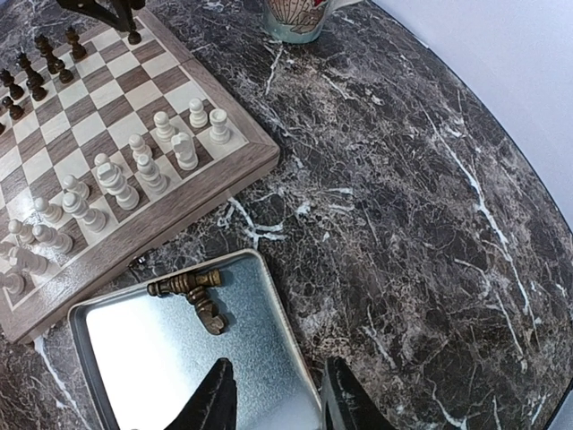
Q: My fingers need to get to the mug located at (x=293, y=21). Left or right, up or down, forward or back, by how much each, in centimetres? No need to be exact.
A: It needs 2 cm to the right, 16 cm up and 31 cm forward.
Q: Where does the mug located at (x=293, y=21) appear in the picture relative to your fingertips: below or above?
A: The mug located at (x=293, y=21) appears above the fingertips in the picture.
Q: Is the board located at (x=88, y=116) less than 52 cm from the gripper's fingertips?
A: yep
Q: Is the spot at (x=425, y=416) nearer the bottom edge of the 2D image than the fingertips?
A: Yep.
